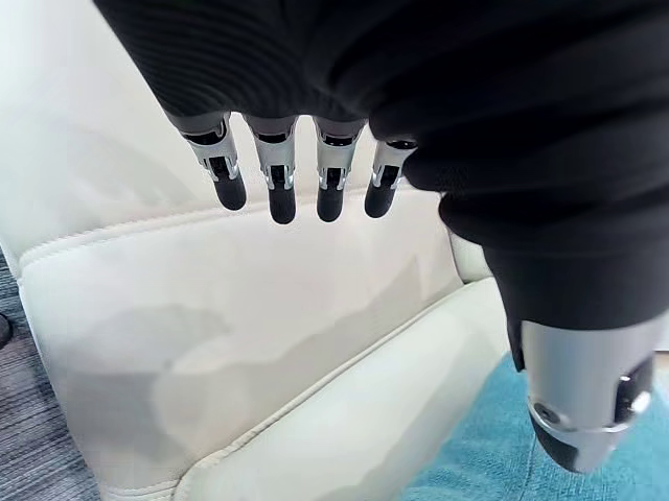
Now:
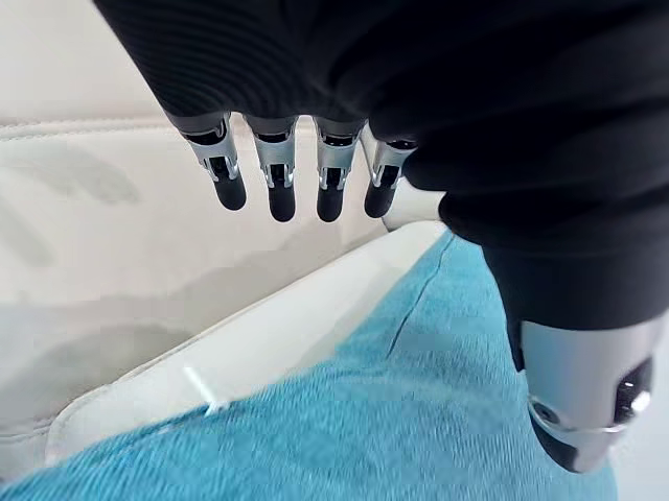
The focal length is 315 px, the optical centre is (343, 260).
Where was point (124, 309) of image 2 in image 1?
[243, 372]
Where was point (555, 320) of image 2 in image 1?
on the gripper
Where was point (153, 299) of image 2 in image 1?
[265, 361]
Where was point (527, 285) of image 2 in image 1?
on the gripper
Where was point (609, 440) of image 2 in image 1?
on the gripper
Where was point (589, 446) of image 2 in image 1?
on the gripper
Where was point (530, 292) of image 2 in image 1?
on the gripper
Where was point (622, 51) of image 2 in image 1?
on the gripper
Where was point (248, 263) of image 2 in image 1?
[341, 323]
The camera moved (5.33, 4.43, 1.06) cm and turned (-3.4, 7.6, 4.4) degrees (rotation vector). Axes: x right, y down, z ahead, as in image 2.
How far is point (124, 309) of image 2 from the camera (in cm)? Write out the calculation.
In image 1: (243, 372)
Lens distortion: small
Without the rotation = (243, 372) rotated by (3.4, -7.6, -4.4) degrees = (206, 366)
Disparity in x = 206 - 124 = 82 px
Pixels from centre = 206 - 343 = -137 px
Depth = (focal length * move right - pixels from centre * move ahead) / disparity = (315 * 5.33 - (-137) * 1.06) / 82 = (1678.95 - (-145.22)) / 82 = 1824.17 / 82 = 22.2 cm
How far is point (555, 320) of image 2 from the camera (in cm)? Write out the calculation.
In image 1: it moves with the camera, so can't triangulate
Depth ~ 5.6 cm
